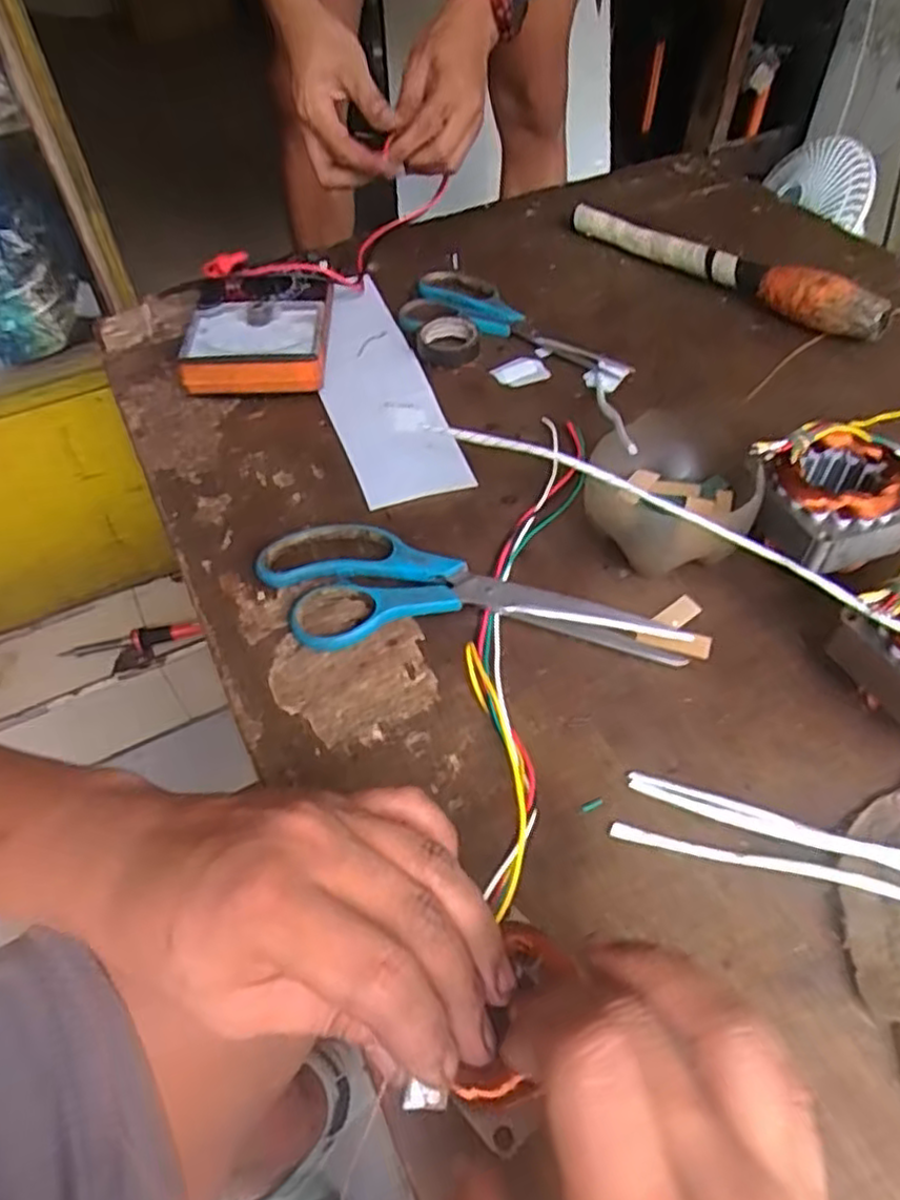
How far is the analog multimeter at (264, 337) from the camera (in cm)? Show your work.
Edges: (181, 340), (328, 340)
Real size across the line of sight ≈ 11.1 cm
Size in pixels = 328 − 181 = 147 px
Focal length ≈ 730 px
Depth = focal length × real size ÷ size in pixels = 730 × 11.1 ÷ 147 = 55.1 cm
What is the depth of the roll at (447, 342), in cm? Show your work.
Edges: (414, 342), (480, 342)
Real size across the line of sight ≈ 5.1 cm
Size in pixels = 480 − 414 = 66 px
Depth = focal length × real size ÷ size in pixels = 730 × 5.1 ÷ 66 = 56.4 cm
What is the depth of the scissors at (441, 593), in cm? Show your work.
Edges: (287, 611), (673, 629)
Real size across the line of sight ≈ 21.2 cm
Size in pixels = √((673 − 287)² + (629 − 611)²) = 386 px
Depth = focal length × real size ÷ size in pixels = 730 × 21.2 ÷ 386 = 40.1 cm
